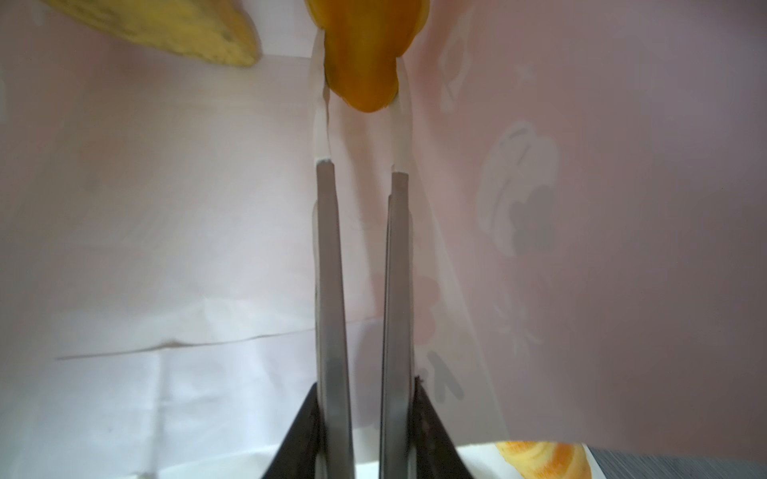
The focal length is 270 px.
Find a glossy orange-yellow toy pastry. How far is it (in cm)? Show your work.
Position in the image: (539, 460)
Opposite edges: (505, 460), (587, 460)
Apparent size = 587 - 505 = 82 px
True size ≈ 6.5 cm
Distance = focal length * true size / apparent size = 270 * 6.5 / 82 = 21.4 cm
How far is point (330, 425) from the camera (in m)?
0.075
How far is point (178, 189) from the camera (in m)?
0.189
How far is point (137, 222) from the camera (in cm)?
18.2
